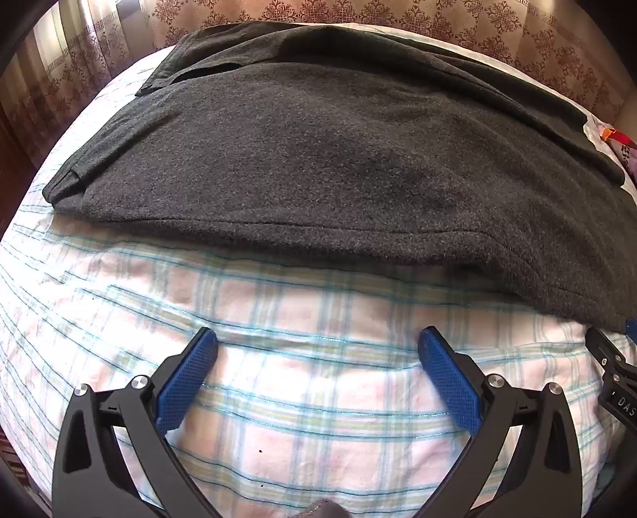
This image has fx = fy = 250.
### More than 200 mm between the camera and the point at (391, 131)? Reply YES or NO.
NO

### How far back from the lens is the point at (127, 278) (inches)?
4.8 in

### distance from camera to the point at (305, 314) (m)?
0.112 m

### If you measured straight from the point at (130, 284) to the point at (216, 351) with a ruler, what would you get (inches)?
2.9 in

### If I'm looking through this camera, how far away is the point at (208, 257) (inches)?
4.9 in

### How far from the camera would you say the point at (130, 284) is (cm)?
11.9 cm

